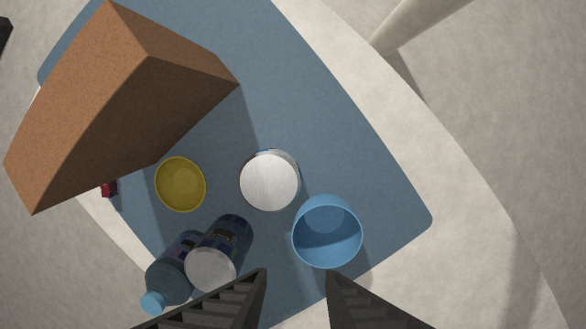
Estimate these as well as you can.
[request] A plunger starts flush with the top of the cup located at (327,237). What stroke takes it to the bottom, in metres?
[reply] 0.08 metres.
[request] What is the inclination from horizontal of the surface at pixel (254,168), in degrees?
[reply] 0 degrees.
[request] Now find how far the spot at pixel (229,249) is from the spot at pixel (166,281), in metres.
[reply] 0.09 metres.
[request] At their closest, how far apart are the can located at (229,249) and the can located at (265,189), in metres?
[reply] 0.03 metres.
